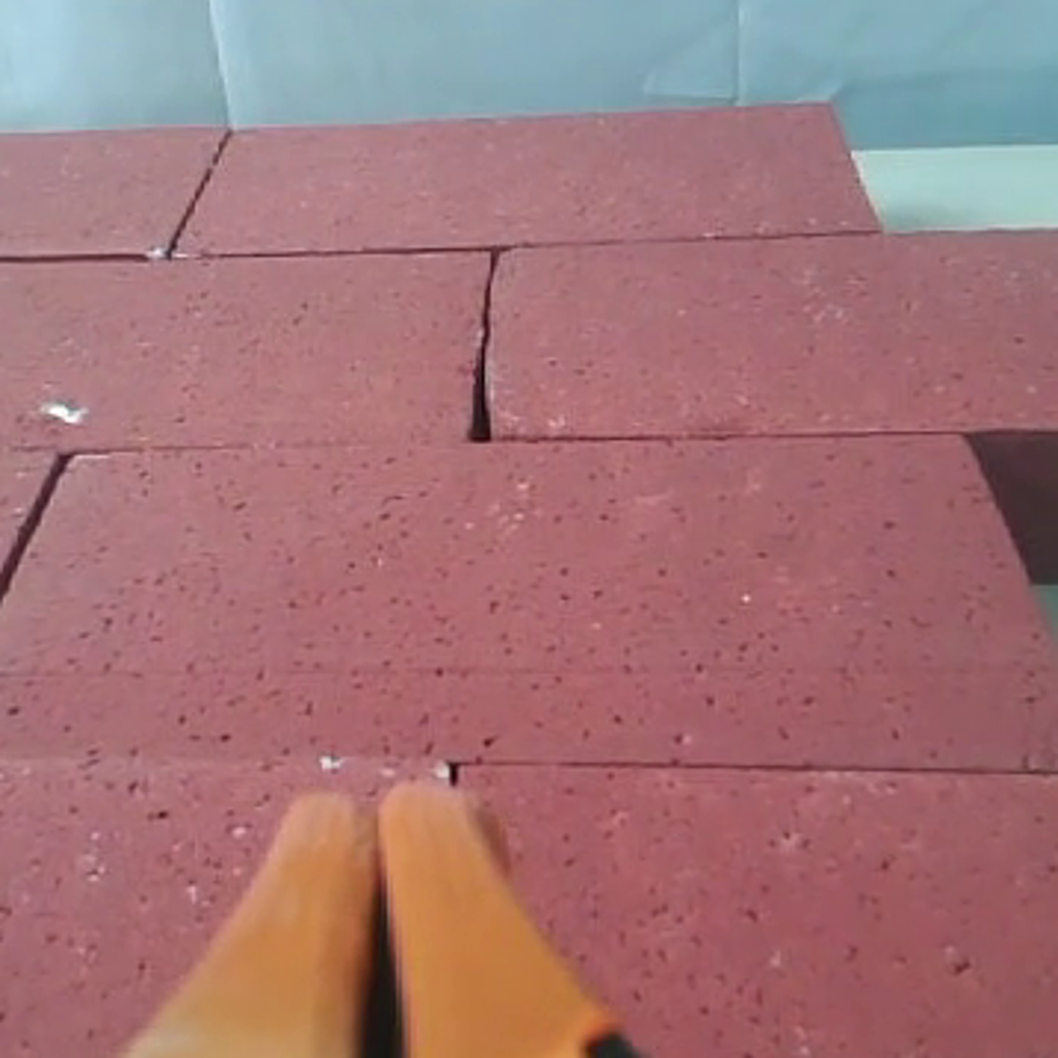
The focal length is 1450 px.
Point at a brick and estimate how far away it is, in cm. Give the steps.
Pixel: (746, 172)
Edge pixels: (203, 195), (852, 167)
Size in pixels = √((852 − 203)² + (195 − 167)²) = 650 px
Actual size ≈ 23.2 cm
Distance = focal length × actual size ÷ size in pixels = 1450 × 23.2 ÷ 650 = 51.8 cm
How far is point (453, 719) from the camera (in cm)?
30.3
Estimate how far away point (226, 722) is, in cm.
30.8
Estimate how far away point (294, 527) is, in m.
0.36
